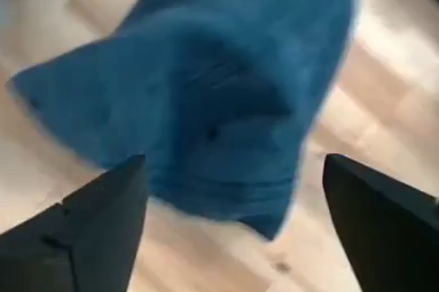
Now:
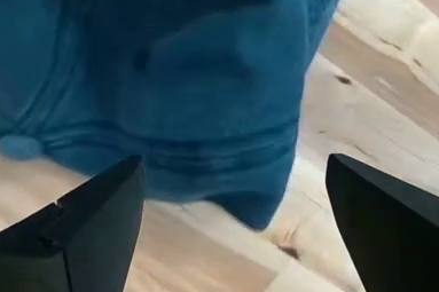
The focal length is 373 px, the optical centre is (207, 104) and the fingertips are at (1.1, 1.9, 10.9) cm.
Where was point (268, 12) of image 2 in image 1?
[289, 119]
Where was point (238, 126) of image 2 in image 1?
[264, 176]
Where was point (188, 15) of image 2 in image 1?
[245, 115]
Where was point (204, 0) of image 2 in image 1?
[255, 109]
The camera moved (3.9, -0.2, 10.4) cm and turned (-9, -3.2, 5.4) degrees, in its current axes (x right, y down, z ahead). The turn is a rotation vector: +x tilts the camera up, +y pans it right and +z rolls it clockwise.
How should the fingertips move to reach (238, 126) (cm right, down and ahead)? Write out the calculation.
In image 1: (264, 176)
Lens distortion: small
Corrected for the turn = (264, 176) rotated by (9, 3.2, -5.4) degrees = (288, 110)
Shift in x = 288 - 238 = 50 px
Pixels from centre = 288 - 207 = 81 px
Depth = (focal length * move right - pixels from centre * move ahead) / shift = (373 * 3.9 - 81 * 10.4) / 50 = (1454.7 - 842.4) / 50 = 612.3 / 50 = 12.2 cm
Right of the camera = (x - centre x) * depth / focal length = (238 - 207) * 12.2 / 373 = 1.0 cm
Down from the camera = (y - centre y) * depth / focal length = (126 - 104) * 12.2 / 373 = 0.7 cm
Offset = (right, down, depth) - fingertips = (1.0, 0.7, 12.2) - (1.1, 1.9, 10.9) = (-0.1, -1.2, 1.3) cm
Between the fingers? no
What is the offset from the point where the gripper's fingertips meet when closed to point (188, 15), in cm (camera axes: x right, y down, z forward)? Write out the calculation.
In image 1: (245, 115)
Lens distortion: small
Corrected for the turn = (245, 115) rotated by (9, 3.2, -5.4) degrees = (265, 51)
Shift in x = 265 - 188 = 77 px
Pixels from centre = 265 - 207 = 58 px
Depth = (focal length * move right - pixels from centre * move ahead) / shift = (373 * 3.9 - 58 * 10.4) / 77 = (1454.7 - 603.2) / 77 = 851.5 / 77 = 11.1 cm
Right of the camera = (x - centre x) * depth / focal length = (188 - 207) * 11.1 / 373 = -0.6 cm
Down from the camera = (y - centre y) * depth / focal length = (15 - 104) * 11.1 / 373 = -2.6 cm
Offset = (right, down, depth) - fingertips = (-0.6, -2.6, 11.1) - (1.1, 1.9, 10.9) = (-1.7, -4.5, 0.2) cm
Between the fingers? no
